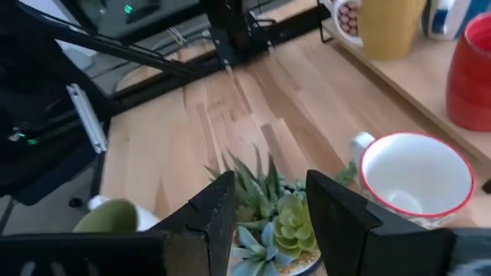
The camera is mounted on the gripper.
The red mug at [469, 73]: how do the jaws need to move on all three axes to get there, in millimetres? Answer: Right 200 mm / up 31 mm / forward 147 mm
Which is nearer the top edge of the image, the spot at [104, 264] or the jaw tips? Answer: The jaw tips
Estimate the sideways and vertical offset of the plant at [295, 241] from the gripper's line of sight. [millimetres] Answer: Right 33 mm / down 117 mm
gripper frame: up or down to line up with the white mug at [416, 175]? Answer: Down
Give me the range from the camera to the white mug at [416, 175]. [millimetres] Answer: Roughly 252 mm
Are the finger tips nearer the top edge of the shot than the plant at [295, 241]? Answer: Yes
